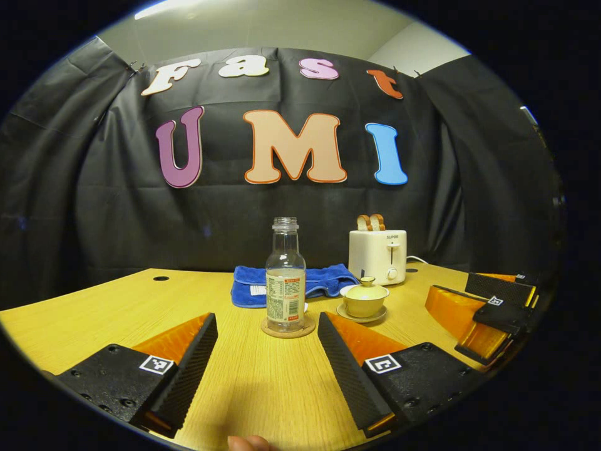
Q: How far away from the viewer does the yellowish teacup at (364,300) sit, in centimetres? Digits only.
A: 29.3
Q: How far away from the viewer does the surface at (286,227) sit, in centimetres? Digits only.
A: 29.6
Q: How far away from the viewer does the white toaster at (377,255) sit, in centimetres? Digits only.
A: 49.4
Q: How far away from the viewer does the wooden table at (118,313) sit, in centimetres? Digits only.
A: 23.9
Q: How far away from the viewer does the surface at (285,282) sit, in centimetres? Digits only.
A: 27.8
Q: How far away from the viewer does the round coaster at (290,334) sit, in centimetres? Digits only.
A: 27.2
